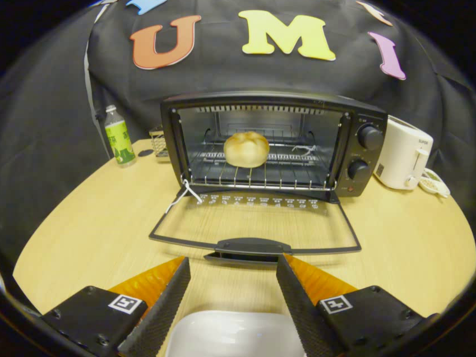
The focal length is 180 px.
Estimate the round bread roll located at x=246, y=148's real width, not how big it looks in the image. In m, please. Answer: 0.072 metres.
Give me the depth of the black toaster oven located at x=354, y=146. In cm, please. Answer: 21.3 centimetres.
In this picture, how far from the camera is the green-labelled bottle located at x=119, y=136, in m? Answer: 0.396 metres.
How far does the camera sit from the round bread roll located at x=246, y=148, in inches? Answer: 10.4 inches.
